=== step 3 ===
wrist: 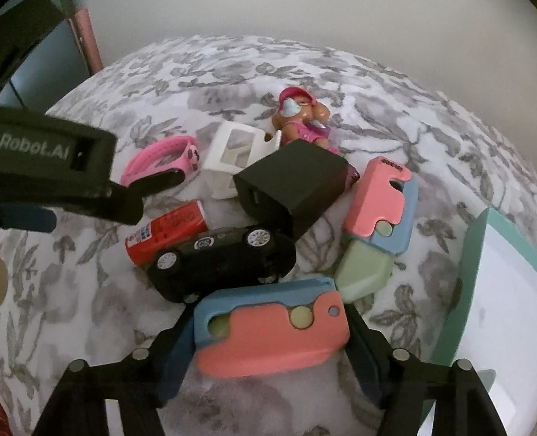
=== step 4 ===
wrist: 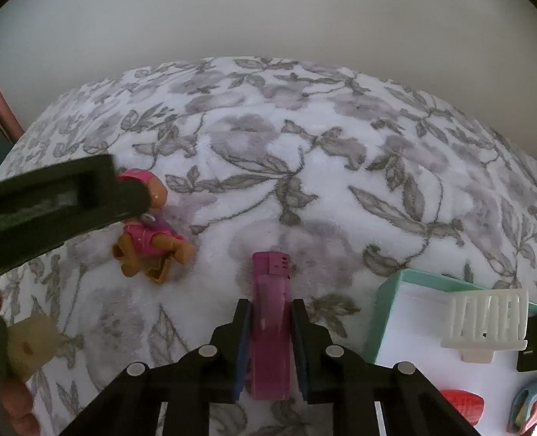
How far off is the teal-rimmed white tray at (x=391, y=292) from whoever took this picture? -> 96 mm.
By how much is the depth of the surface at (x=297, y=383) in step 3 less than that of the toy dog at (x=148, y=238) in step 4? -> 31 mm.
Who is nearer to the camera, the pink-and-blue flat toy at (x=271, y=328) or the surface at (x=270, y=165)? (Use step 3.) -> The pink-and-blue flat toy at (x=271, y=328).
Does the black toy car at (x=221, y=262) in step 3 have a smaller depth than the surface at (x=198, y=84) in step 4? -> Yep.
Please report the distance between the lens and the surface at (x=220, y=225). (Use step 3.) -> 148 mm.
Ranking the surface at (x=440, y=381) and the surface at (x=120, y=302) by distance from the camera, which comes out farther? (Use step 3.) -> The surface at (x=120, y=302).
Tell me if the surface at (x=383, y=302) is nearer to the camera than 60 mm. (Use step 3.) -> Nope.
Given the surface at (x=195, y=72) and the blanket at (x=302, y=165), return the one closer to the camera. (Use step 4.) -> The blanket at (x=302, y=165).
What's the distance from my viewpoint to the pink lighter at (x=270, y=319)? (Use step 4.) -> 110 mm.
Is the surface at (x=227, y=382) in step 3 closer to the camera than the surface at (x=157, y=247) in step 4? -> Yep.
